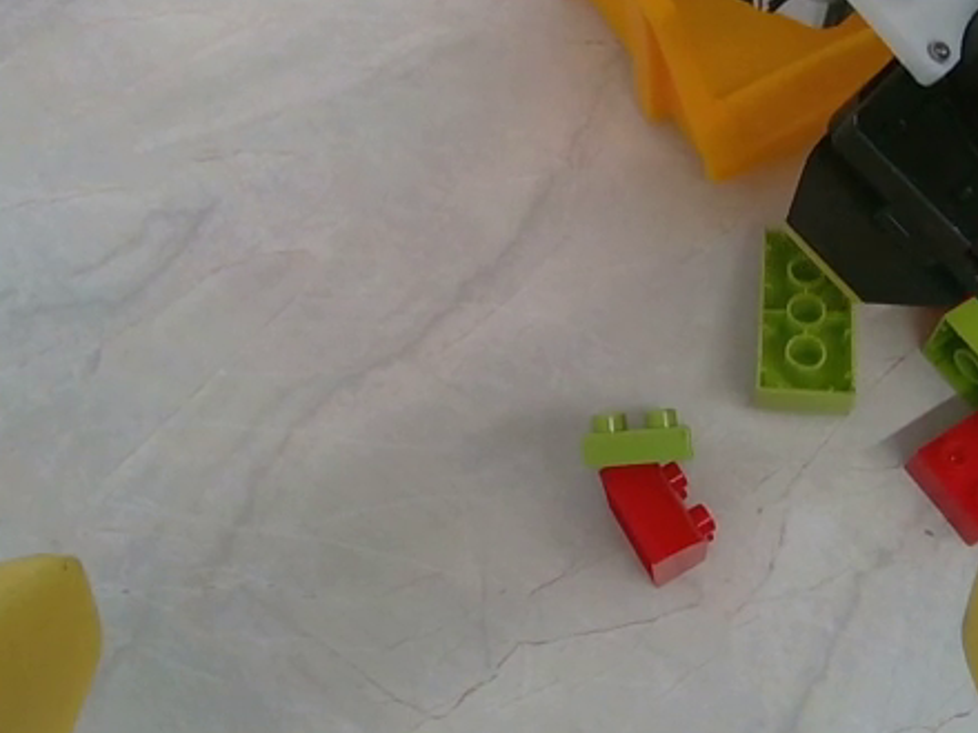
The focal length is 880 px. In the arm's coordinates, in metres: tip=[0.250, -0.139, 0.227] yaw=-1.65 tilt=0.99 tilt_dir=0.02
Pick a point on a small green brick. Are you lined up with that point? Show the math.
Small green brick: at (636, 438)
Where the gripper would land if it went straight down: (623, 719)
Offset right in the picture ≈ 0.011 m
Offset up in the picture ≈ 0.069 m
Picture right, in the arm's axes = (cos(yaw), sin(yaw)) = (cos(-1.65), sin(-1.65)) = (-0.079, -0.997)
Picture up, in the arm's axes = (-sin(yaw), cos(yaw)) = (0.997, -0.079)
Move = offset right × picture right + offset up × picture up = 0.011 × (-0.079, -0.997) + 0.069 × (0.997, -0.079) = (0.068, -0.016) m
New position = tip + move = (0.250, -0.139) + (0.068, -0.016) = (0.318, -0.155) m
Distance to move = √(0.068² + (-0.016)²) = 0.070 m
Lined up (within 0.02 m)? 0.070 ≥ 0.02, so no
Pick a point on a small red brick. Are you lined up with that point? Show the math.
Small red brick: at (659, 518)
Where the gripper would land if it went straight down: (623, 719)
Offset right in the picture ≈ 0.016 m
Offset up in the picture ≈ 0.051 m
Picture right, in the arm's axes = (cos(yaw), sin(yaw)) = (cos(-1.65), sin(-1.65)) = (-0.079, -0.997)
Picture up, in the arm's axes = (-sin(yaw), cos(yaw)) = (0.997, -0.079)
Move = offset right × picture right + offset up × picture up = 0.016 × (-0.079, -0.997) + 0.051 × (0.997, -0.079) = (0.050, -0.020) m
New position = tip + move = (0.250, -0.139) + (0.050, -0.020) = (0.300, -0.159) m
Distance to move = √(0.050² + (-0.020)²) = 0.054 m
Lined up (within 0.02 m)? 0.054 ≥ 0.02, so no
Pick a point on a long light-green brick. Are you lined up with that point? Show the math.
Long light-green brick: at (803, 318)
Where the gripper would land if it went straight down: (623, 719)
Offset right in the picture ≈ 0.072 m
Offset up in the picture ≈ 0.126 m
Picture right, in the arm's axes = (cos(yaw), sin(yaw)) = (cos(-1.65), sin(-1.65)) = (-0.079, -0.997)
Picture up, in the arm's axes = (-sin(yaw), cos(yaw)) = (0.997, -0.079)
Move = offset right × picture right + offset up × picture up = 0.072 × (-0.079, -0.997) + 0.126 × (0.997, -0.079) = (0.120, -0.082) m
New position = tip + move = (0.250, -0.139) + (0.120, -0.082) = (0.370, -0.221) m
Distance to move = √(0.120² + (-0.082)²) = 0.145 m
Lined up (within 0.02 m)? 0.145 ≥ 0.02, so no
